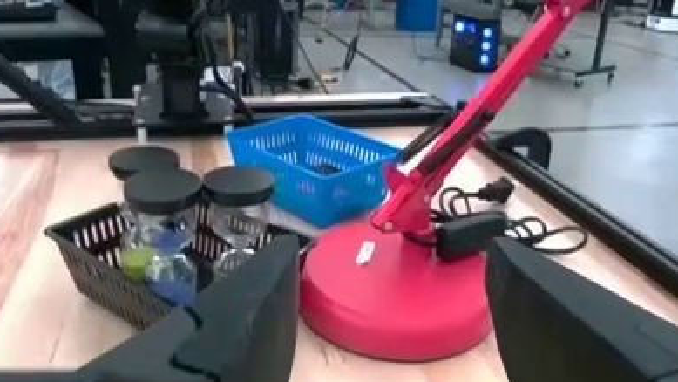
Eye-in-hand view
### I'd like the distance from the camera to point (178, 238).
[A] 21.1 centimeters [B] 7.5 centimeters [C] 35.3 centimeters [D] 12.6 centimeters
C

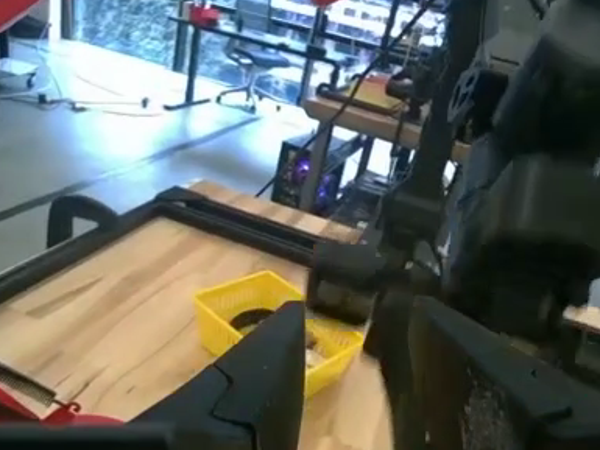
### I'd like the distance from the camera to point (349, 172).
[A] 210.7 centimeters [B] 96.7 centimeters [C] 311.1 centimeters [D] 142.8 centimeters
C

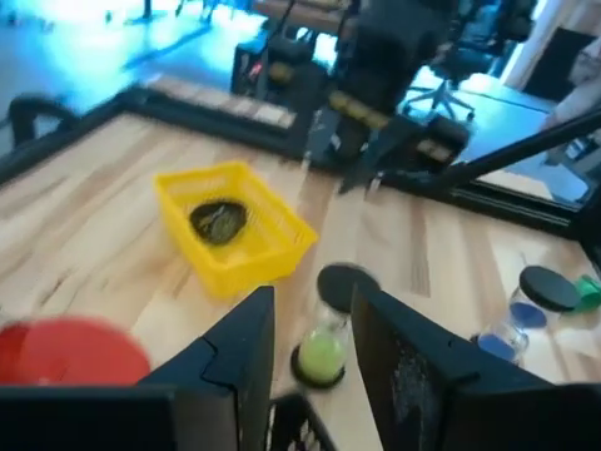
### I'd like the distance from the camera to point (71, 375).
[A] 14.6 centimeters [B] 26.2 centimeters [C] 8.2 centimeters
B

